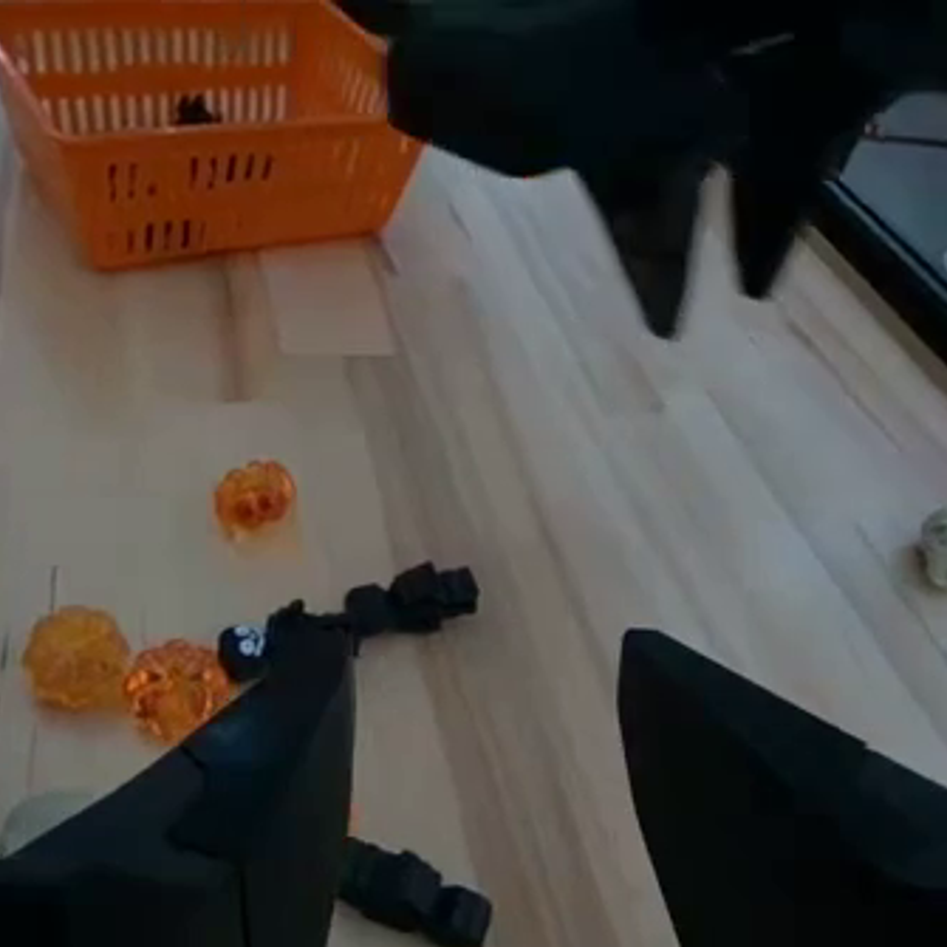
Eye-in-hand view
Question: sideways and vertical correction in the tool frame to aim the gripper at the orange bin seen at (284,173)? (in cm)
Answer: left: 5.3 centimeters; up: 5.4 centimeters

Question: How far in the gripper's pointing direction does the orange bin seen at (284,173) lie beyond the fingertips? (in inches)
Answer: 10.3 inches

